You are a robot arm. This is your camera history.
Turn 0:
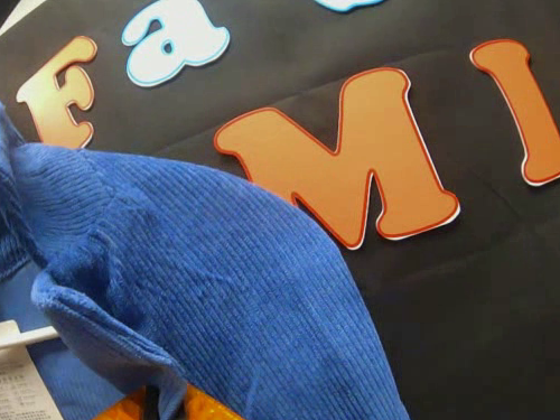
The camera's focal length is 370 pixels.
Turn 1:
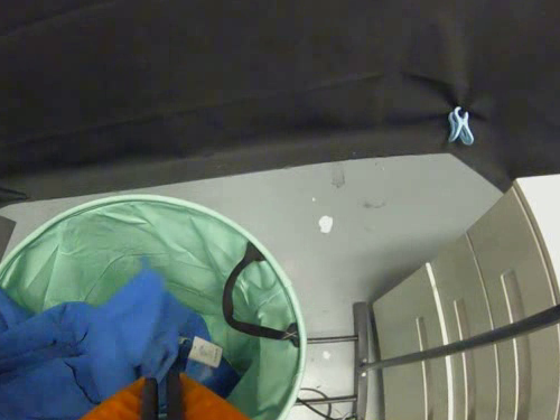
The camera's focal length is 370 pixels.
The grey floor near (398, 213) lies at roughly 39.7 inches from the camera.
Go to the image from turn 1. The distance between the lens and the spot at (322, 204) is 40.3 inches.
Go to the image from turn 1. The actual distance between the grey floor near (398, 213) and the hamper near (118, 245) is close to 30.6 inches.
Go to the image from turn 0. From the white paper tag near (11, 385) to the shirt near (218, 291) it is 5.6 inches.
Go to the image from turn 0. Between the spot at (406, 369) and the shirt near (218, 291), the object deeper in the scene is the spot at (406, 369).
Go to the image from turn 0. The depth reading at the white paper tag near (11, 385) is 5.7 inches.
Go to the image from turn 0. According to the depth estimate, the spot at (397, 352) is 24.6 inches from the camera.
